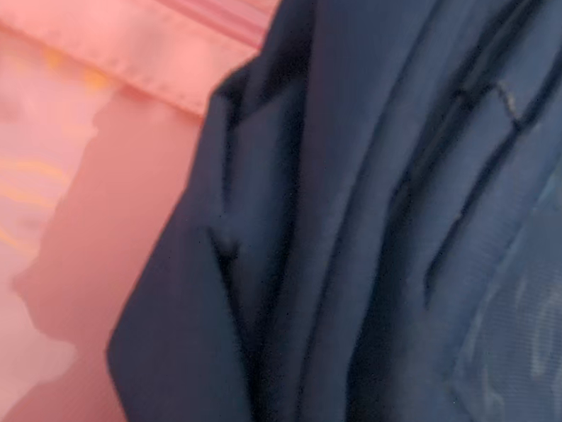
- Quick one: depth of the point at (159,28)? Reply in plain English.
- Somewhere near 9.6 cm.
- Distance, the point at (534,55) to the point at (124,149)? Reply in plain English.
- Looks like 7.7 cm.
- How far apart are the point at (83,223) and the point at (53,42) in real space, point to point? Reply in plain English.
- Looks like 3.1 cm.
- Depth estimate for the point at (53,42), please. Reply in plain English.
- It's about 9.0 cm away.
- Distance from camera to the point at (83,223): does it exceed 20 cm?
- no
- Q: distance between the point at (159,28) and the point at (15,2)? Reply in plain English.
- Around 2.4 cm.
